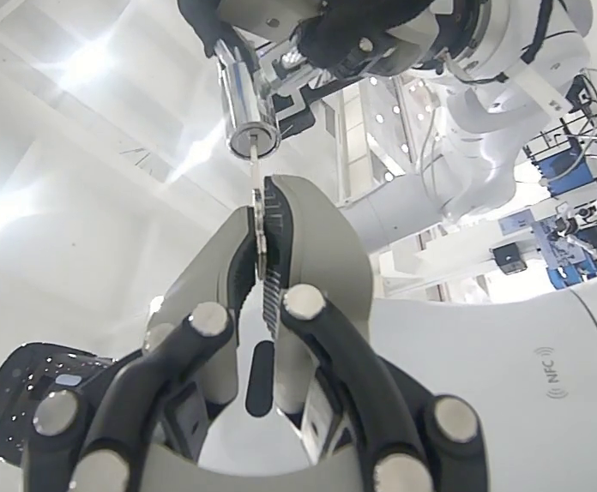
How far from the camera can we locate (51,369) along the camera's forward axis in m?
0.619

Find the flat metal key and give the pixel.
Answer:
[255,171]

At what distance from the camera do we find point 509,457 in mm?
325

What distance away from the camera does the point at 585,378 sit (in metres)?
0.323

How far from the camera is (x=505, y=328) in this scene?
375 millimetres

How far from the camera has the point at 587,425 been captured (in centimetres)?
31.2

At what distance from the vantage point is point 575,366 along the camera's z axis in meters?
0.329

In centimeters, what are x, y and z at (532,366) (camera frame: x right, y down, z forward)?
(17.7, 9.0, 34.2)

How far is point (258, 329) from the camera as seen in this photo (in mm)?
423

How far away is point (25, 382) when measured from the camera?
61.5cm

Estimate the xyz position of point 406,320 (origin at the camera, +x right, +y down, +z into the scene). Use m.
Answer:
(0.104, 0.069, 0.418)
